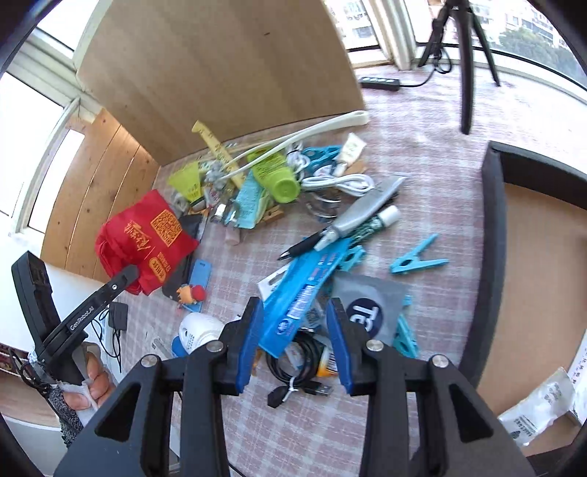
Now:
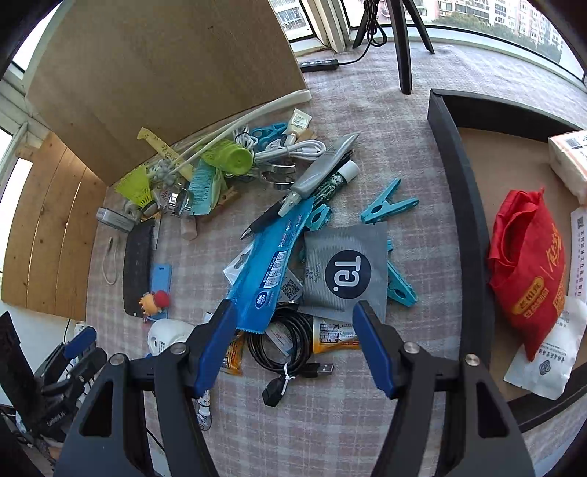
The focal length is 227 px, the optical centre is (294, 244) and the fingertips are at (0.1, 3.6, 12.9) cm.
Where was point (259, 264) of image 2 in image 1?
[289, 290]
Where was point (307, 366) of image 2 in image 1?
[310, 383]
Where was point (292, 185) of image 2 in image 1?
[333, 221]
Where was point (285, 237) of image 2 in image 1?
[317, 272]
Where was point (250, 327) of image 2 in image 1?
[269, 348]
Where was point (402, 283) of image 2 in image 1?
[408, 338]
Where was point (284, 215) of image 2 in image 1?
[320, 250]
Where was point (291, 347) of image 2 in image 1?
[301, 364]
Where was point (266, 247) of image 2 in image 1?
[298, 276]
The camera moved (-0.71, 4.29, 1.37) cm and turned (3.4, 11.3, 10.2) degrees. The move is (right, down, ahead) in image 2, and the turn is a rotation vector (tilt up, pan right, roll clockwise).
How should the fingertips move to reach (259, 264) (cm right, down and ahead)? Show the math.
In image 1: (289, 290)
Lens distortion: small
Corrected for the turn = (289, 290) rotated by (-3.4, -11.3, -10.2) degrees = (253, 310)
Disparity in y = 310 - 264 = 46 px
Pixels from centre = 310 - 244 = 66 px
Depth = (focal length * move down - pixels from centre * move ahead) / disparity = (227 * 4.29 - 66 * 1.37) / 46 = (973.83 - 90.42) / 46 = 883.41 / 46 = 19.2 cm
Right of the camera = (x - centre x) * depth / focal length = (259 - 294) * 19.2 / 227 = -3.0 cm
Down from the camera = (y - centre y) * depth / focal length = (264 - 244) * 19.2 / 227 = 1.7 cm
Offset = (right, down, depth) - fingertips = (-3.0, 1.7, 19.2) - (0.1, 3.6, 12.9) = (-3.1, -1.9, 6.3) cm
Would the fingertips close on that exact spot? no
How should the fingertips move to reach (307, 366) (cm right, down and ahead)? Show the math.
In image 1: (310, 383)
Lens distortion: too large to triangulate
Estimated depth: about 16.7 cm
Right of the camera: about 1.1 cm
Down from the camera: about 10.0 cm
Offset = (right, down, depth) - fingertips = (1.1, 10.0, 16.7) - (0.1, 3.6, 12.9) = (1.0, 6.4, 3.8) cm
Would the fingertips close on that exact spot? no
